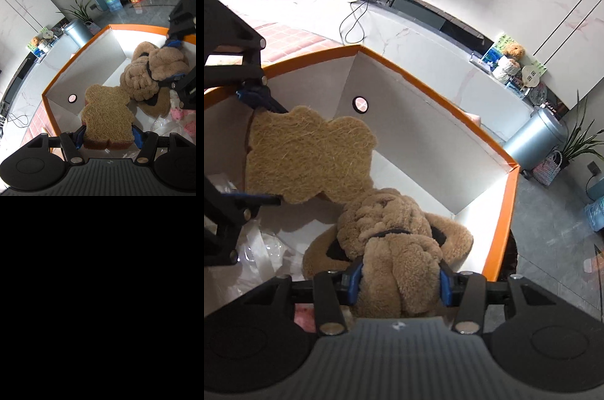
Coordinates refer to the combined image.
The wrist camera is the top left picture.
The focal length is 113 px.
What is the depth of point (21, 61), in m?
1.077
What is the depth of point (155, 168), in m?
0.049
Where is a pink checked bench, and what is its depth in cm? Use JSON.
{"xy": [37, 122], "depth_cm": 34.3}
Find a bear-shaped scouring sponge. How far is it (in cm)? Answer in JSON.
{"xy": [107, 114], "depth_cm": 13.4}
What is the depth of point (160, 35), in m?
0.141
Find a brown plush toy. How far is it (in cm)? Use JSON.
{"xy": [148, 78], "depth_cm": 15.0}
